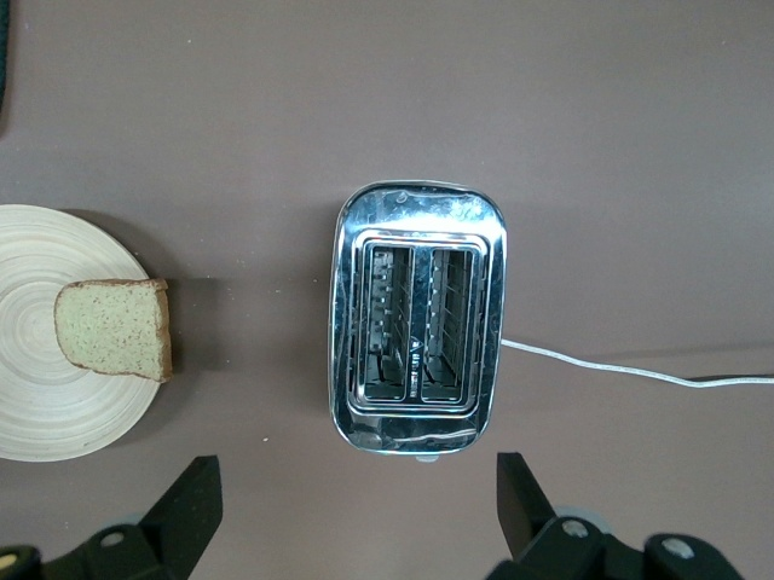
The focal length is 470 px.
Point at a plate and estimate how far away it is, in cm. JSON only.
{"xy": [36, 399], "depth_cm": 56.7}
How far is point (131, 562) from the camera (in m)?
0.10
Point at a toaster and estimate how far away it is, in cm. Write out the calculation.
Pixel: (419, 322)
Opposite edges: (406, 455), (424, 181)
Apparent span = √((424 - 406)² + (455 - 181)²) = 275 px
Actual span ≈ 25.0 cm
Depth = focal length × actual span / apparent span = 470 × 25.0 / 275 = 42.7 cm
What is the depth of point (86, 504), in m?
0.60
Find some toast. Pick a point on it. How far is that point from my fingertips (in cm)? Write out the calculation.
Where the fingertips would meet: pixel (358, 462), depth ≈ 16.4 cm
Toast: pixel (115, 329), depth ≈ 52.9 cm
Forward = object depth - fingertip depth = 52.9 - 16.4 = 36.5 cm
Right of the fingertips ≈ -30.2 cm
Down from the fingertips ≈ -1.7 cm
Straight-line distance = √(forward² + right² + down²) = √(36.5² + (-30.2)² + (-1.7)²) = 47.4 cm
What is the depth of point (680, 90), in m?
0.58
